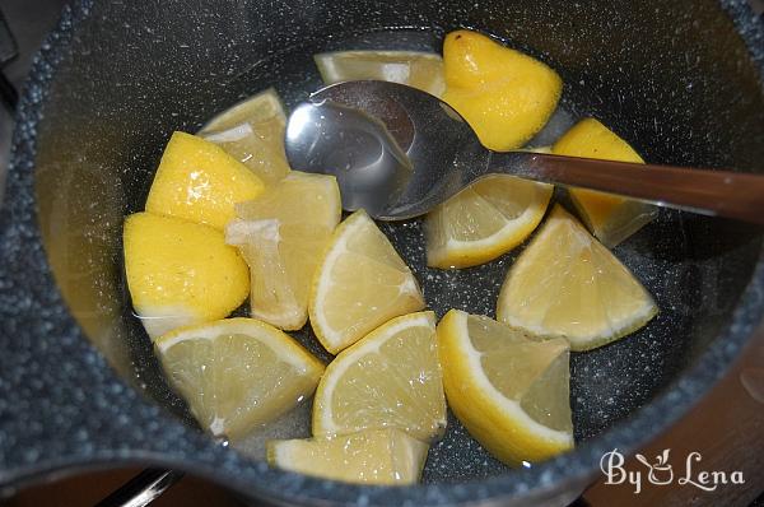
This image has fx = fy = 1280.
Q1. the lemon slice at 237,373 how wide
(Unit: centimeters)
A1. 4.8 cm.

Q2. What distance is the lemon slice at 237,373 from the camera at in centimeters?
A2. 38.6 cm.

